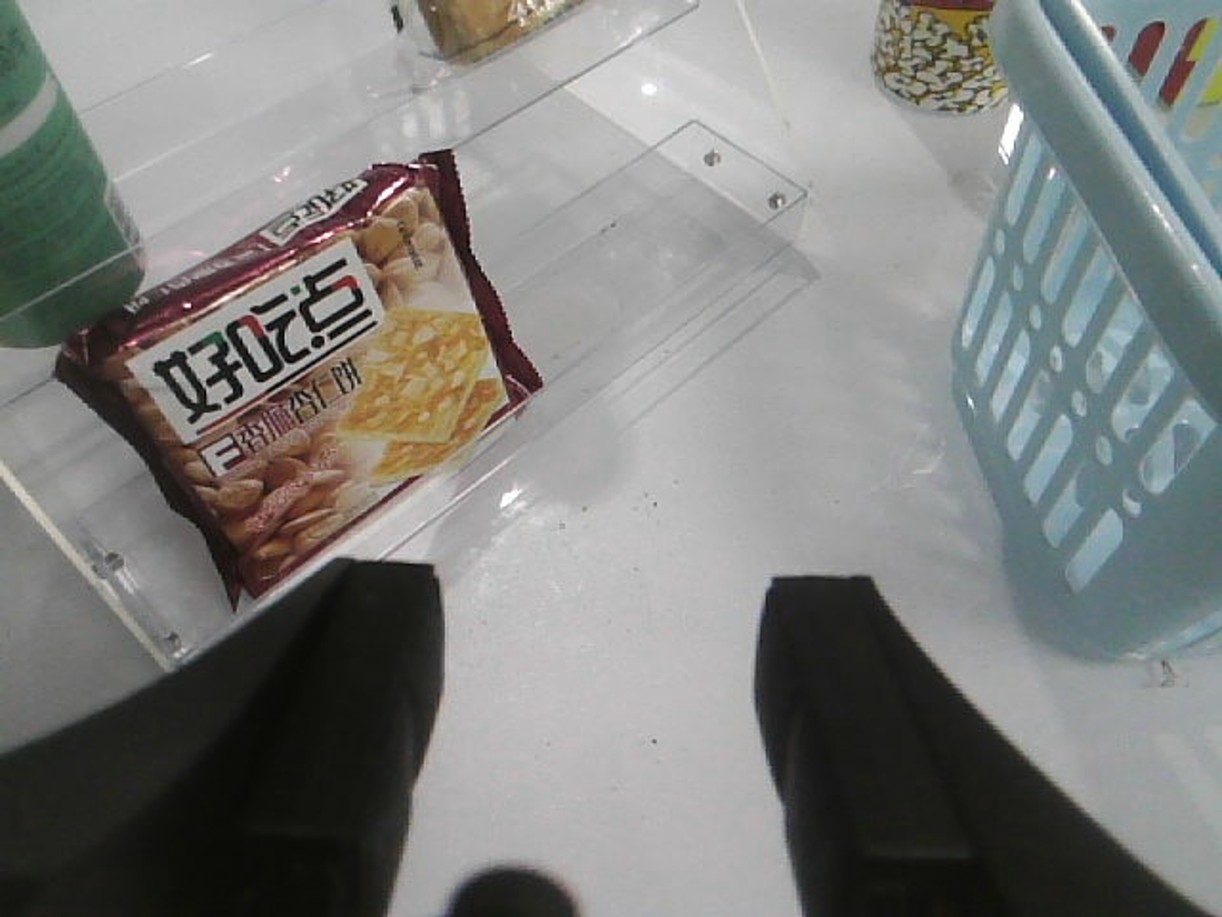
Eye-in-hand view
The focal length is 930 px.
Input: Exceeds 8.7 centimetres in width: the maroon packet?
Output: Yes.
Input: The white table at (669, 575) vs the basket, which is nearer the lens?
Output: The basket.
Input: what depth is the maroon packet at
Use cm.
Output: About 32.7 centimetres.
